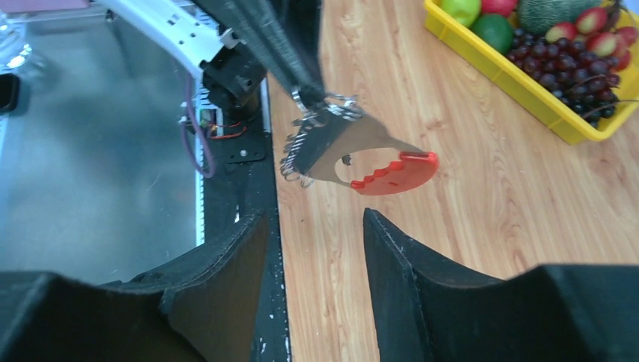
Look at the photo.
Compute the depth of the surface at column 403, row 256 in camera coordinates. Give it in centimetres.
About 8.9 cm

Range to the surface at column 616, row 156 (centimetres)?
About 54.1 cm

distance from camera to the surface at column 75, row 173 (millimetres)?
About 540 mm

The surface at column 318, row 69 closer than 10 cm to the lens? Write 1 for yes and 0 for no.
0

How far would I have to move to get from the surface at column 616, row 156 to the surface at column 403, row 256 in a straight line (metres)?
About 0.664 m

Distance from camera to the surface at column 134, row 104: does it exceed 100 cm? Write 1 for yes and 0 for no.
0

